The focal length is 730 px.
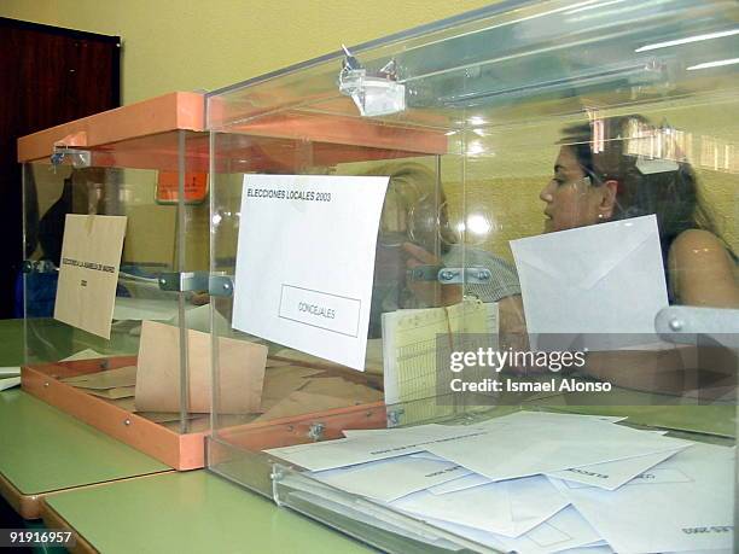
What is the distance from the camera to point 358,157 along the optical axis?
715 millimetres

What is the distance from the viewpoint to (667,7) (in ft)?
1.24

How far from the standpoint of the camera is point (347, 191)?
56 centimetres

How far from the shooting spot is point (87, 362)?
3.04 ft

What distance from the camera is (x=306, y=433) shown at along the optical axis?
688 mm

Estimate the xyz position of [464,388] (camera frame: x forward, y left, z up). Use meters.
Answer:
(0.78, -0.10, -0.12)

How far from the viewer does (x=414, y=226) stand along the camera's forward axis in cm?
79

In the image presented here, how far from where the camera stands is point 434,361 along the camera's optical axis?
2.50 ft

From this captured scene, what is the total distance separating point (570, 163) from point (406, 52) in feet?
0.87

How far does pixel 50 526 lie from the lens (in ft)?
1.85

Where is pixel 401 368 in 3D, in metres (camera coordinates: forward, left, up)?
(0.74, -0.03, -0.09)

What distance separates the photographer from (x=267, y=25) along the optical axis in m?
1.67

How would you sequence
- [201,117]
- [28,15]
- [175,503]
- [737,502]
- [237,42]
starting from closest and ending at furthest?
[737,502], [175,503], [201,117], [237,42], [28,15]

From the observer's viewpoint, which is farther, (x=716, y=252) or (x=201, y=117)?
(x=201, y=117)

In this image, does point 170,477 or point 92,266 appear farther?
point 92,266

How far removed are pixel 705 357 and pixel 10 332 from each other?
164cm

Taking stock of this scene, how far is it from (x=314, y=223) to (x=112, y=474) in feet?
0.97

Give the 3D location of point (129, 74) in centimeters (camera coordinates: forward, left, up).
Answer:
(249, 82, 69)

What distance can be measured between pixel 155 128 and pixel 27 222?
0.46 meters

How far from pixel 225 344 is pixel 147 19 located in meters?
1.95

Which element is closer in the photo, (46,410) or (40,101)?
(46,410)

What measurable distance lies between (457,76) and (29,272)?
30.0 inches

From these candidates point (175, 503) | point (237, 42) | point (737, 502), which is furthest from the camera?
point (237, 42)
